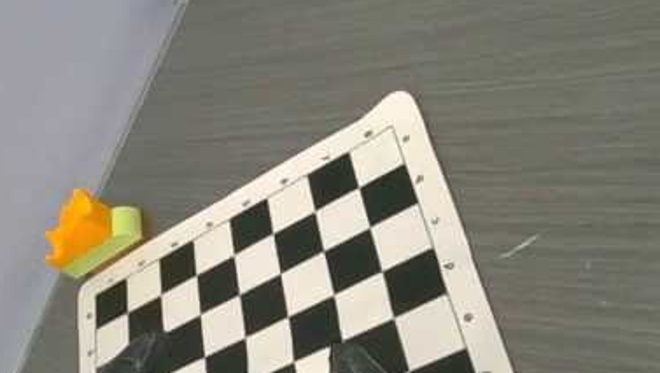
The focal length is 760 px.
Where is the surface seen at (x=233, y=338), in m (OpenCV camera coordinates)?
(-0.069, 0.109, 0.528)

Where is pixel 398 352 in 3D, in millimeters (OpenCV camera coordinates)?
(40, 101, 454)

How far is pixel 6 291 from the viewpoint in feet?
2.351

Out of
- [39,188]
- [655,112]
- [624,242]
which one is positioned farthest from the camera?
[39,188]

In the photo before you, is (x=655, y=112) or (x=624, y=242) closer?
(x=624, y=242)

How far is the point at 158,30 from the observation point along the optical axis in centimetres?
87.7

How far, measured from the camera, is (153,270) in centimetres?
61.3

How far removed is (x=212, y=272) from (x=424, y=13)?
0.255 m

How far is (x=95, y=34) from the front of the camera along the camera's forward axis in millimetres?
811

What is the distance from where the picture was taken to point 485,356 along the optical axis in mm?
423

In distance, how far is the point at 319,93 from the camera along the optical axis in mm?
618

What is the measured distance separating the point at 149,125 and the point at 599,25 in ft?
1.344

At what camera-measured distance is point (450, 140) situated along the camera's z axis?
0.522 meters

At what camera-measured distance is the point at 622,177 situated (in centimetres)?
44.2

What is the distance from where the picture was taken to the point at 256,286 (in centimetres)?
54.3

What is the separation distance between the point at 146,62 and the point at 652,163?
0.534 metres

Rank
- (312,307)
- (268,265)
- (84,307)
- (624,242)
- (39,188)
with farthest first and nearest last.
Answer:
1. (39,188)
2. (84,307)
3. (268,265)
4. (312,307)
5. (624,242)

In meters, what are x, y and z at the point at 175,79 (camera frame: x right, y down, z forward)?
(-0.152, -0.103, 0.746)

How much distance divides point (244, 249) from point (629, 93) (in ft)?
0.914

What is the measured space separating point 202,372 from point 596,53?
33.5cm

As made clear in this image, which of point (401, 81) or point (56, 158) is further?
point (56, 158)

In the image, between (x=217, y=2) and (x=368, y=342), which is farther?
(x=217, y=2)

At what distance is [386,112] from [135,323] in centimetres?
25.6
